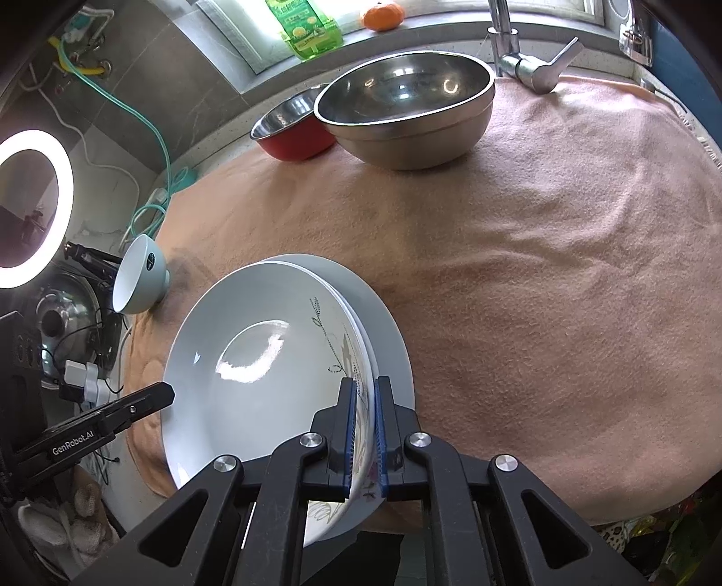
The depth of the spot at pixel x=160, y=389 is 16 cm.
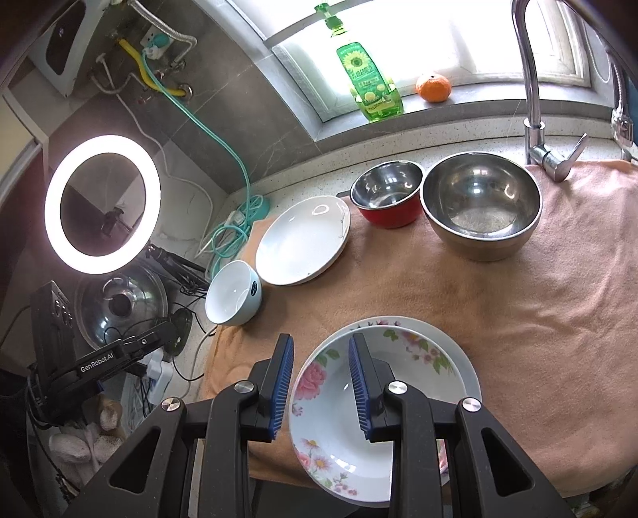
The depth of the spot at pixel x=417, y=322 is 23 cm.
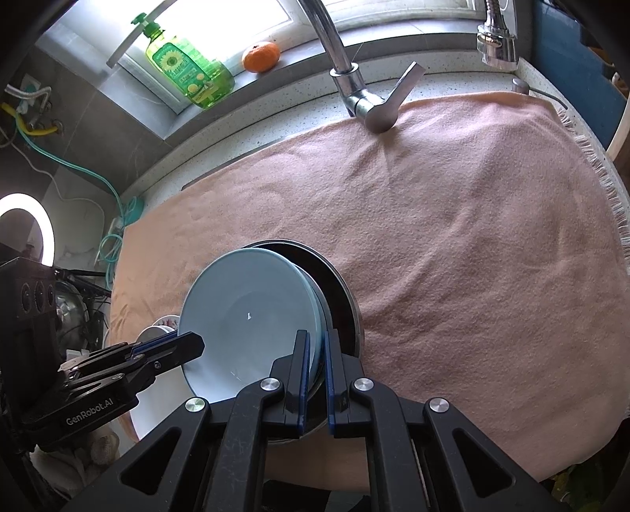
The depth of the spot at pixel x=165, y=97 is 41 cm.
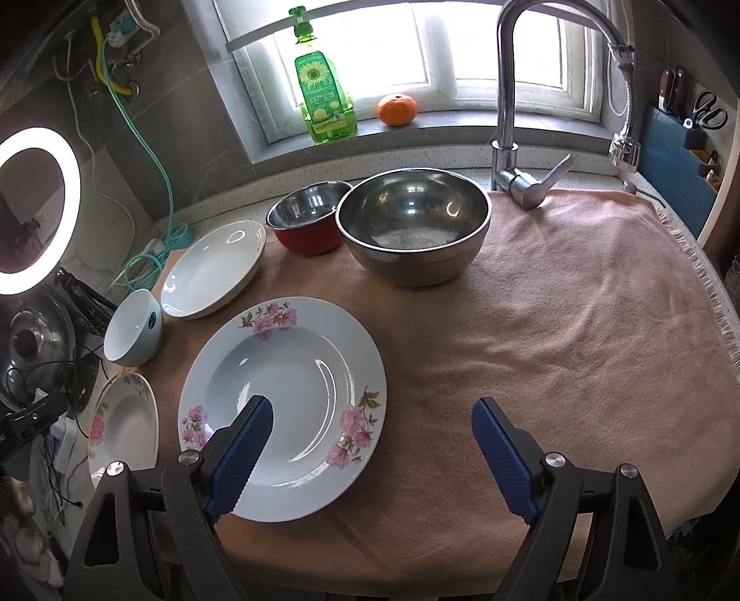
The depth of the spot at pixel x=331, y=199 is 36 cm.
